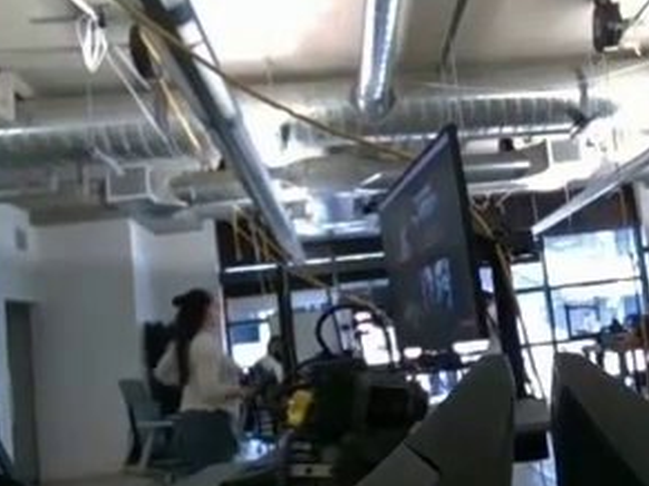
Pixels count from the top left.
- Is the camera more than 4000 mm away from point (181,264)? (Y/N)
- Y.
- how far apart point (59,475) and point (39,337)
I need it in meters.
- Roughly 1.044 m.
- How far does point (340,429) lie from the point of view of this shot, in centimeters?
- Roughly 63.8 cm.
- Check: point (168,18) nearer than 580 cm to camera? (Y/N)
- Y.
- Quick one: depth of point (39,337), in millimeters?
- Roughly 5970 mm.
